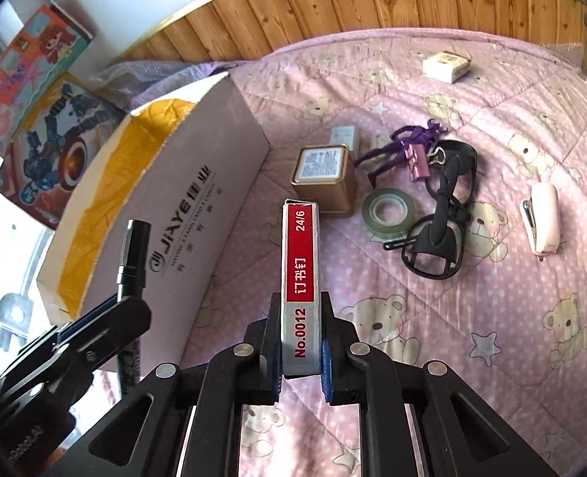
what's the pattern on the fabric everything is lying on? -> it's pink with teddy bears, stars and little dots.
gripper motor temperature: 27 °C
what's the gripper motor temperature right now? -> the gripper motor is at 27 °c.
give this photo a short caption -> gripper holding a small staple box
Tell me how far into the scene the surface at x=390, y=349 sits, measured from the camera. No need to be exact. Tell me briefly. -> Close to 17 cm.
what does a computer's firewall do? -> filters network traffic
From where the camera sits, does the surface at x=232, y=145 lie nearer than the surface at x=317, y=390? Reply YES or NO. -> NO
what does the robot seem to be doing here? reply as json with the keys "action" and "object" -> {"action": "picking up or holding", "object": "small red and white box"}
